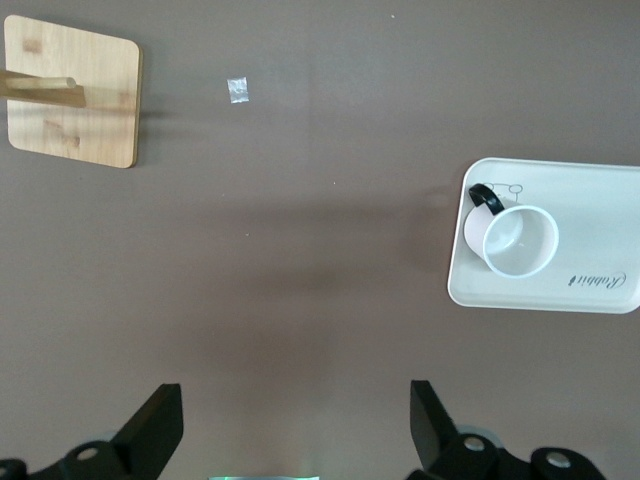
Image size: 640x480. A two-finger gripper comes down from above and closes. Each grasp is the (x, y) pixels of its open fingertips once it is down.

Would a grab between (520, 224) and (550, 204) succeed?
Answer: Yes

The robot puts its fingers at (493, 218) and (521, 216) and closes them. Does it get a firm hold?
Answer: No

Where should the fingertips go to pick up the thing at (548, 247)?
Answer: [[515, 228], [530, 185]]

